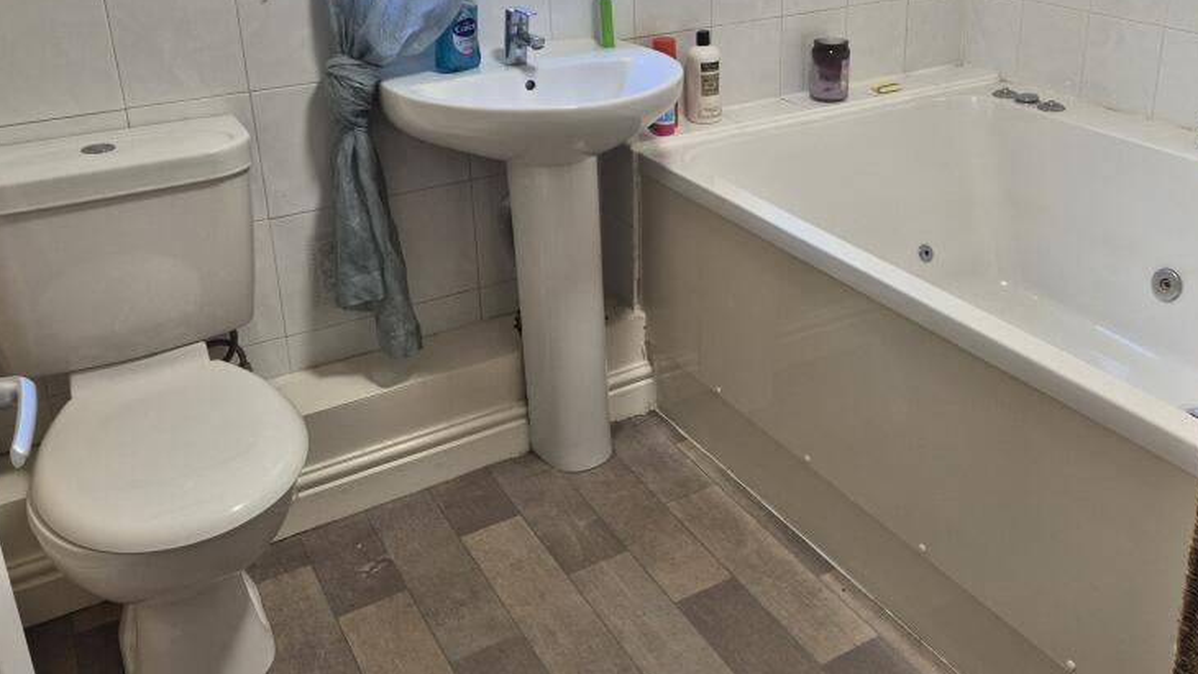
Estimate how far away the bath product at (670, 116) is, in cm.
243.9
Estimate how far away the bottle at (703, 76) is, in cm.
243.5
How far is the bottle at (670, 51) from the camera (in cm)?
243.9
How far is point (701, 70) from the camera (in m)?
2.412
